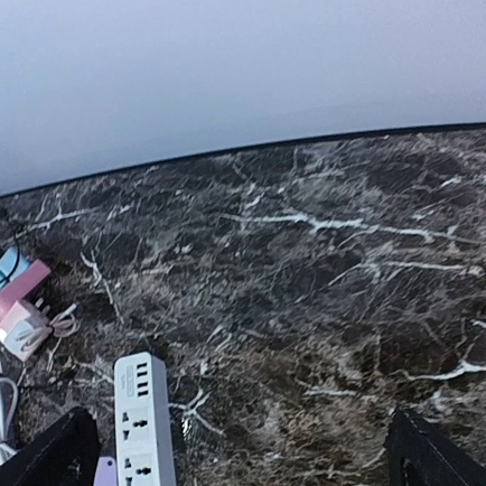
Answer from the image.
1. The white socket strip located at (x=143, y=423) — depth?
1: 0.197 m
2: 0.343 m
2
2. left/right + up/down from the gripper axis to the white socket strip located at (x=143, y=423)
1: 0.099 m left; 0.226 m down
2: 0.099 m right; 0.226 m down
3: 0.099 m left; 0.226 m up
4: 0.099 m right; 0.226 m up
1
